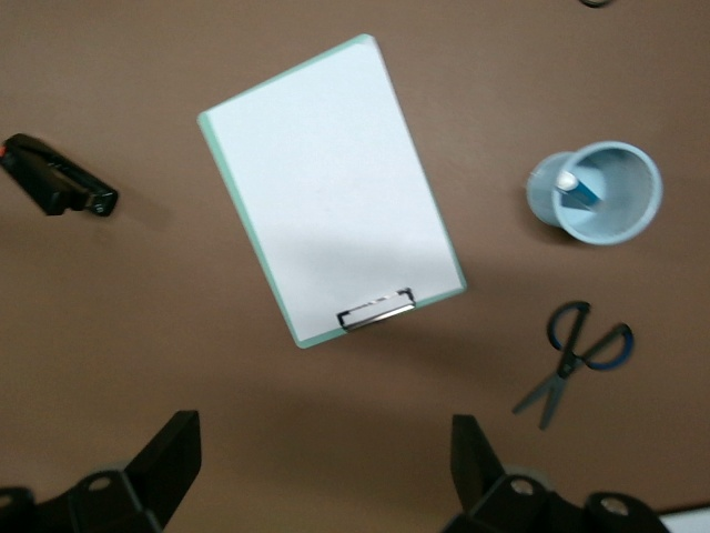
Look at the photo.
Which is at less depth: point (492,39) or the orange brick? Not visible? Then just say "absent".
absent
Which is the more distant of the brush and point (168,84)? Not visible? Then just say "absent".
absent
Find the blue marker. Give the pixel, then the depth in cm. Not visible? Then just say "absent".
(576,191), 39 centimetres
